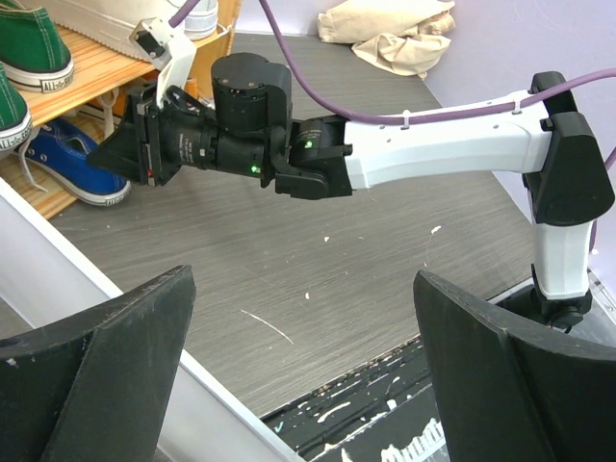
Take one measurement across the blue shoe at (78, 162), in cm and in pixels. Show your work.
Real span ≈ 6.5 cm
Edges: (64, 186), (92, 140)
Span in the image = √((92 − 64)² + (186 − 140)²) = 54 px
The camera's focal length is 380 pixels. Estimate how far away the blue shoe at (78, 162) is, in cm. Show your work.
Distance from the camera = focal length × real span / span in the image = 380 × 6.5 / 54 = 45.7 cm
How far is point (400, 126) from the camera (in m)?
0.353
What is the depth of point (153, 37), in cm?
33.3
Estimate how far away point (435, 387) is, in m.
0.125
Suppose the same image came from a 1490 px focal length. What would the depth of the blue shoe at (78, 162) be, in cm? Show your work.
Distance from the camera = focal length × real span / span in the image = 1490 × 6.5 / 54 = 179.4 cm
